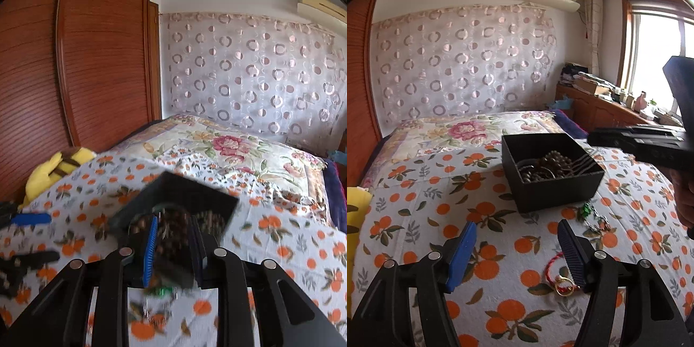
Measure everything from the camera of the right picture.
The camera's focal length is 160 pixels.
Give an estimate of the distance between the surface at x=415, y=170 and the open black square cardboard box located at x=552, y=170. Reply in plain English.
The Euclidean distance from the surface at x=415, y=170 to the open black square cardboard box located at x=552, y=170 measures 0.259 m.
Give an estimate of the distance between the surface at x=422, y=150 and the surface at x=527, y=267. Reply in plain English.
The Euclidean distance from the surface at x=422, y=150 to the surface at x=527, y=267 measures 0.894 m.
Give an estimate of the distance between the surface at x=458, y=70 and the surface at x=485, y=117. Reply in plain English.
The Euclidean distance from the surface at x=458, y=70 to the surface at x=485, y=117 measures 0.943 m.
Give an estimate of the distance between the surface at x=589, y=127 and the surface at x=544, y=71. Reply in plain English.
The Euclidean distance from the surface at x=589, y=127 to the surface at x=544, y=71 measures 0.976 m.
When you look at this picture and think about how far things are from the camera, which would you say is nearer, the surface at x=527, y=267 or the open black square cardboard box located at x=552, y=170? Reply in plain English.
Of the surface at x=527, y=267 and the open black square cardboard box located at x=552, y=170, the one in front from the camera's view is the surface at x=527, y=267.
distance camera the surface at x=415, y=170
Reply in plain English.
Seen from the camera, the surface at x=415, y=170 lies at a depth of 0.276 m.
